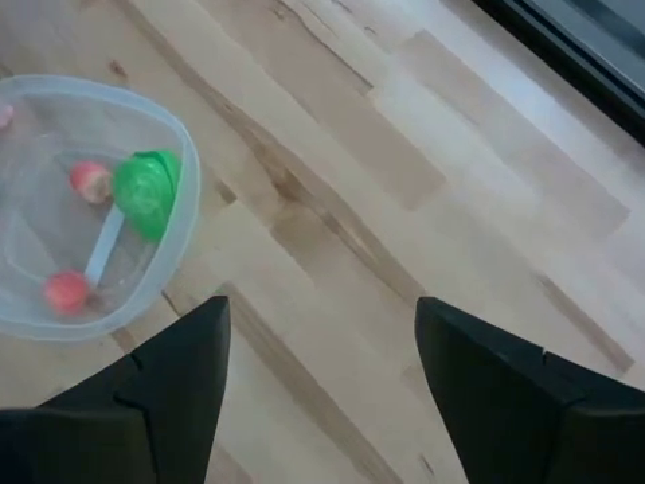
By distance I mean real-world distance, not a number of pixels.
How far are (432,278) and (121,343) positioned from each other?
0.749 feet

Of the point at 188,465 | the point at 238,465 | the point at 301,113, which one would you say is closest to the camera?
the point at 188,465

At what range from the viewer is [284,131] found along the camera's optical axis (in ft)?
1.161

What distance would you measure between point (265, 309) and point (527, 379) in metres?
0.259

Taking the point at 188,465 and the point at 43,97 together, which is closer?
the point at 188,465

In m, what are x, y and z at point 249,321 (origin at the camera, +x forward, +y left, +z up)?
(0.312, 0.053, -0.057)

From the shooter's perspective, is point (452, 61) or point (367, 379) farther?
point (452, 61)

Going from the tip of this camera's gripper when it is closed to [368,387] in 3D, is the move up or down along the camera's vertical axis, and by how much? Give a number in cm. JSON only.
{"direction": "down", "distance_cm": 8.2}

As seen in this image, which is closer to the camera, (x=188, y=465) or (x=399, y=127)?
(x=188, y=465)

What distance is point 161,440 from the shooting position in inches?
2.37

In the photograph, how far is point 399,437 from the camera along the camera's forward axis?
0.298 m

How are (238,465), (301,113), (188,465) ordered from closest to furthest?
(188,465) → (238,465) → (301,113)

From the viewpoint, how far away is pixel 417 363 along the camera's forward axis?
0.312 metres

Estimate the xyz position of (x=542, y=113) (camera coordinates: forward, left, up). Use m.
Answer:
(0.372, -0.180, 0.106)

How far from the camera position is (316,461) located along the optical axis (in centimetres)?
29.0

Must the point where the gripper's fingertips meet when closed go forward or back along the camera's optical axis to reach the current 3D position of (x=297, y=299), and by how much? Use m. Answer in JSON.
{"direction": "forward", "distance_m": 0.209}

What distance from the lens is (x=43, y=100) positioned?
0.342m

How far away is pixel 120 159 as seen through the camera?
1.101 feet

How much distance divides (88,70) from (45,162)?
0.089m

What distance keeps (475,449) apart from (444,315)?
2.6 cm

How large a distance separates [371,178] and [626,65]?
0.233 meters

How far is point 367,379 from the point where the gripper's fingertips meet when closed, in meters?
0.213

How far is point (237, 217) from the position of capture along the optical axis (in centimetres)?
33.2

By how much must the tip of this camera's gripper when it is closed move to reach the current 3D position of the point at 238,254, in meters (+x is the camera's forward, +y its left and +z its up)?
(0.215, 0.066, 0.009)

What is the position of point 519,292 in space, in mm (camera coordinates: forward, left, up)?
(330, -143, -37)

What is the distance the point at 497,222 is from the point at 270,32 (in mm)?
246

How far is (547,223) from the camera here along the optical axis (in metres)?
0.346
